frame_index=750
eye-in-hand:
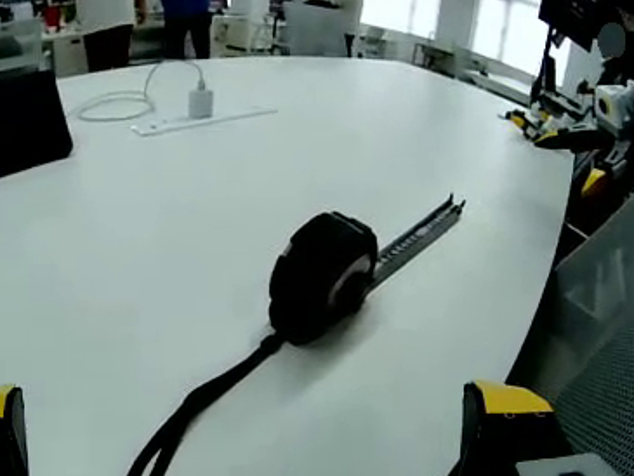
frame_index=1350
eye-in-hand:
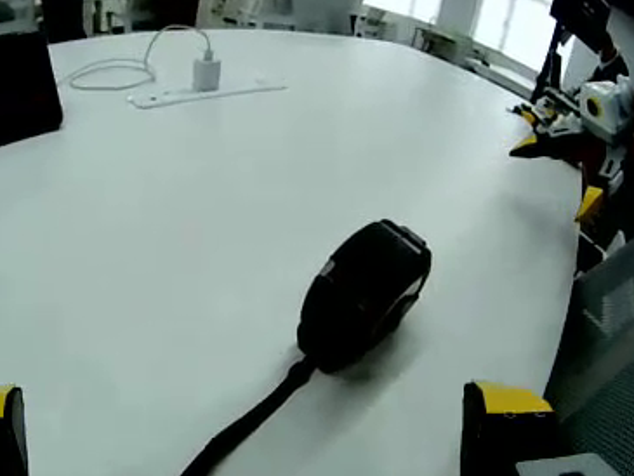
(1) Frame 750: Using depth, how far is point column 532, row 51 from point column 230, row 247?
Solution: 231.6in
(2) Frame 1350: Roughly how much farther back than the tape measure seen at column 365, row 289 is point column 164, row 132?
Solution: 8.7in
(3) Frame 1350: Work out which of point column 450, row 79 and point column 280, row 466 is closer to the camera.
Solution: point column 280, row 466
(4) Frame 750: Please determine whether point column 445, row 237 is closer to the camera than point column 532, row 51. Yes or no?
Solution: yes
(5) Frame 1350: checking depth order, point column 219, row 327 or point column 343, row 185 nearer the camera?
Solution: point column 219, row 327
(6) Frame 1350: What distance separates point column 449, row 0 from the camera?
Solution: 187.0in
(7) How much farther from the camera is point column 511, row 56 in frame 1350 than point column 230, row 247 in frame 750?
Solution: 166.8in
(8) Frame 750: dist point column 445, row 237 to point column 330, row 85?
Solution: 29.3in
